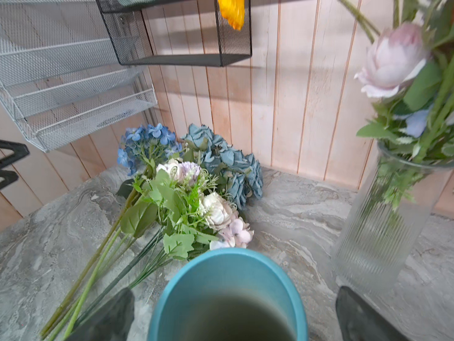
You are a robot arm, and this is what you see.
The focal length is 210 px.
Q1. Lateral offset, tool tip to the thick green stem at (x=93, y=277)?
A1. 23.1 cm left.

Q2. How far does the blue vase at (x=226, y=271) sit from the gripper fingertips?
A2. ~2.5 cm.

Q3. Question for the scene: gripper goes 40 cm ahead in its facing direction — is the thick green stem at (x=93, y=277) still beyond it?
A3. No.

